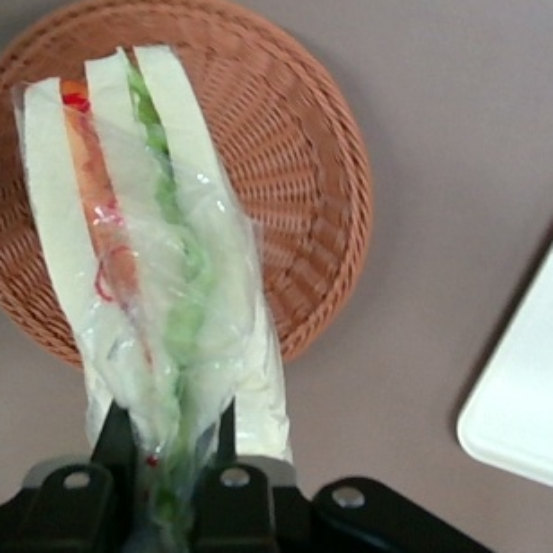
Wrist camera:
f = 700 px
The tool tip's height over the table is 36.9 cm.
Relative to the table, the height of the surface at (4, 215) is 3.5 cm.
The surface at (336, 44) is 0.0 cm above the table.
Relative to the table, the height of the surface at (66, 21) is 5.4 cm.
